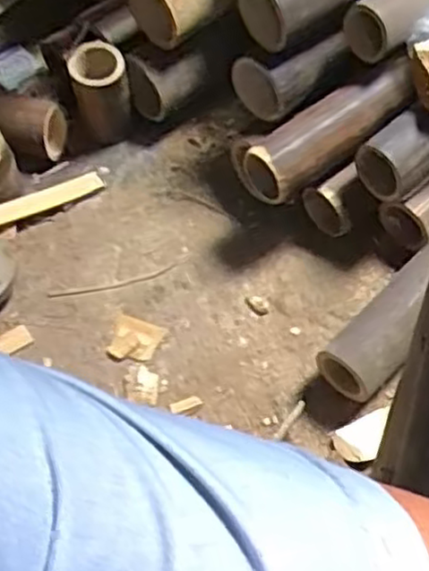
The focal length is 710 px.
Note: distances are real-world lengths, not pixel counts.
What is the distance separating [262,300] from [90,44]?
1.030 ft

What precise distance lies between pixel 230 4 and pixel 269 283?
0.278 metres

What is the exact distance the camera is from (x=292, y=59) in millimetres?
730

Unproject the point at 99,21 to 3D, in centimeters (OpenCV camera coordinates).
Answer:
(-11.3, -26.9, 81.7)

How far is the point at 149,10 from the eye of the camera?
77.6cm

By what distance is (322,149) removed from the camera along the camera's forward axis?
0.693 meters

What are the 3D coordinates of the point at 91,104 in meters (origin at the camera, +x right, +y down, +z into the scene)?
(-0.123, -0.184, 0.810)

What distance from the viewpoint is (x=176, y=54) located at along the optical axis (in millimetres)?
803

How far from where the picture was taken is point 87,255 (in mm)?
770

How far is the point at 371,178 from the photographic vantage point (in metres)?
0.722

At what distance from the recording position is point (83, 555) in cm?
15.3

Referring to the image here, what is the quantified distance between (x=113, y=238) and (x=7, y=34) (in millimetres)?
274

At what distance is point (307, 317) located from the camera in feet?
2.404

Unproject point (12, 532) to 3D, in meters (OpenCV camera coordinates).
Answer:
(-0.042, 0.052, 0.148)

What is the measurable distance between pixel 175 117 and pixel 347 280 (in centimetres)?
26.9

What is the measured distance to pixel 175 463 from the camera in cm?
17.6

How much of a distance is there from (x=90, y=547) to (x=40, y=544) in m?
0.011

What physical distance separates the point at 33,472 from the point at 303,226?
0.640 m
